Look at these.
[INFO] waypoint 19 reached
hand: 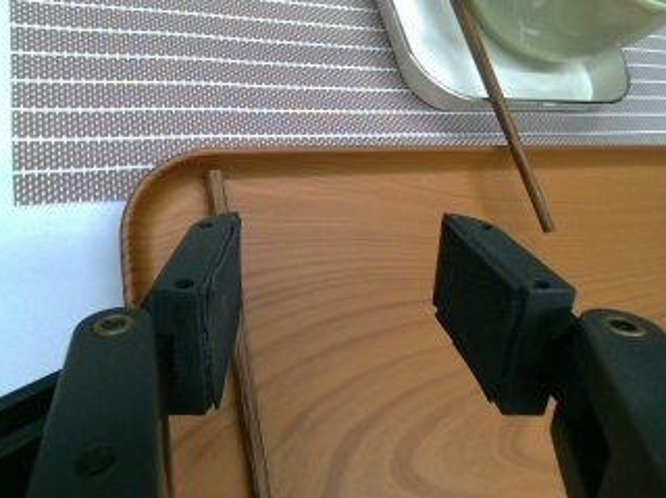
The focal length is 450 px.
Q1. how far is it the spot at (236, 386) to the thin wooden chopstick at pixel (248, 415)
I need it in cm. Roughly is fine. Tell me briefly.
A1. Roughly 1 centimeter in a straight line.

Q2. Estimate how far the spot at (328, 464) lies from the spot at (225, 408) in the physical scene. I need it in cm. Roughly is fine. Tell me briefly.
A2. Best guess: 4 centimeters.

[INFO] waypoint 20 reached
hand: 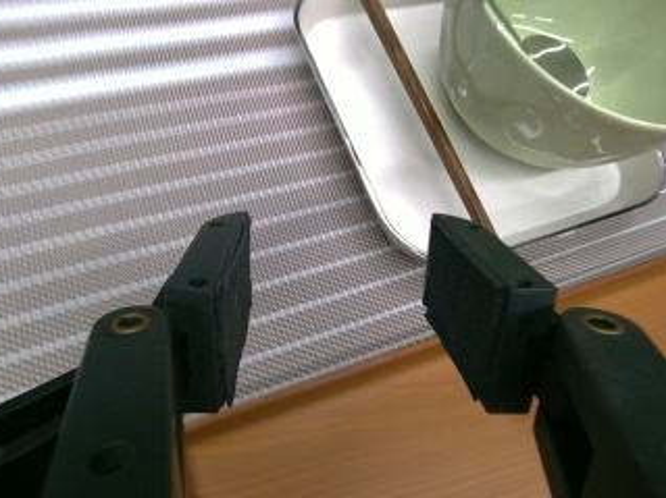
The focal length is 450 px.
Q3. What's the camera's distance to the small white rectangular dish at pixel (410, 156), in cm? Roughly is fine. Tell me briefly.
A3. 21 centimeters from the camera.

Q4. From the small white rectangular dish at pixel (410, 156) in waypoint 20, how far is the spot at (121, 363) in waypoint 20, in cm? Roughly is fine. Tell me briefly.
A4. ~17 centimeters

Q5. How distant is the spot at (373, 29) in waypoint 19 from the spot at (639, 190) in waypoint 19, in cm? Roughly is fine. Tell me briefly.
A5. It's about 17 centimeters.

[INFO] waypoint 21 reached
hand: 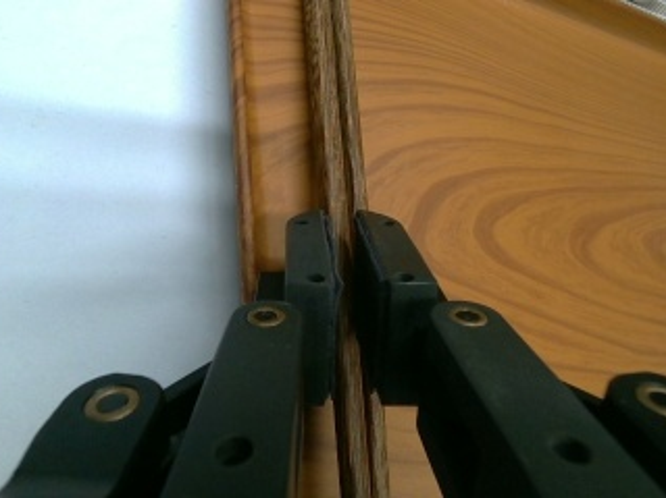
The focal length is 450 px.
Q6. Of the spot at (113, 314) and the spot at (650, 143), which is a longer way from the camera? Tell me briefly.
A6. The spot at (650, 143), I'd say.

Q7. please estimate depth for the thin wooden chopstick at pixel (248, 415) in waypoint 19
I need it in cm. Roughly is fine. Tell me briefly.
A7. Maybe 14 centimeters.

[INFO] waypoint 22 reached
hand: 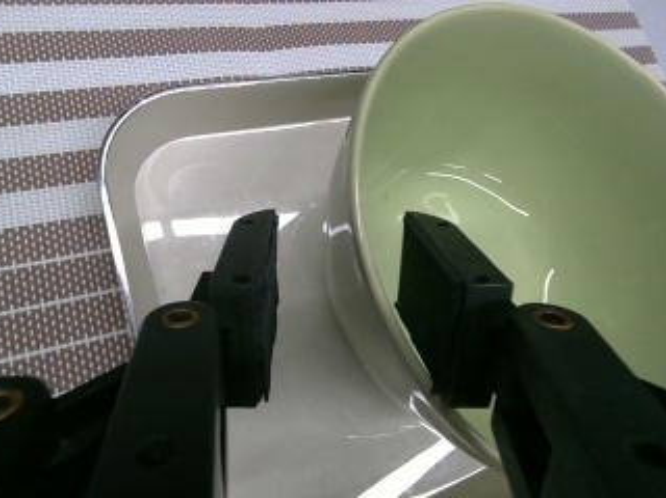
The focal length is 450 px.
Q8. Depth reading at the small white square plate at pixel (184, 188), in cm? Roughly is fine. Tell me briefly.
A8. It's 14 centimeters away.

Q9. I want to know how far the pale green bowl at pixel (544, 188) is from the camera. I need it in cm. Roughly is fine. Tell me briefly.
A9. About 16 centimeters.

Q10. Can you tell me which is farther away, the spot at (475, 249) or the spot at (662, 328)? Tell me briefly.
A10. The spot at (662, 328) sits farther back.

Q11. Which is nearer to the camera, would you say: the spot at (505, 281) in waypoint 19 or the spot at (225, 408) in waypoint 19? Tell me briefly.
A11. Closer: the spot at (505, 281) in waypoint 19

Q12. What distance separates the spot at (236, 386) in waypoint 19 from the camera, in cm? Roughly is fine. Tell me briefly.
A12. I'd estimate 15 centimeters.

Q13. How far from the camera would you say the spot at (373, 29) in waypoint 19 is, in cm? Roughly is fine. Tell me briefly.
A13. 23 centimeters, roughly.

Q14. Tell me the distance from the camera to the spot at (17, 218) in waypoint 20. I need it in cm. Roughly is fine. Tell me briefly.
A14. Looks like 16 centimeters.

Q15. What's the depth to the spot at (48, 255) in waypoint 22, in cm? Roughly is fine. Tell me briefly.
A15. Roughly 13 centimeters from the viewpoint.

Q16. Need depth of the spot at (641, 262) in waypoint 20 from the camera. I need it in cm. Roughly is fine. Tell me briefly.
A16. I'd say 22 centimeters.

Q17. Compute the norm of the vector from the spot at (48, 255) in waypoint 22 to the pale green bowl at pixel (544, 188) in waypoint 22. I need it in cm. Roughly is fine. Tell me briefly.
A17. Looks like 16 centimeters.

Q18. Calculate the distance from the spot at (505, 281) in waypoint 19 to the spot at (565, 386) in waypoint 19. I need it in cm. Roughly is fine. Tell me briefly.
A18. Straight line: 2 centimeters.

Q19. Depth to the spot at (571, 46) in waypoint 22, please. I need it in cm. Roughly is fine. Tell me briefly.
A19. Around 13 centimeters.

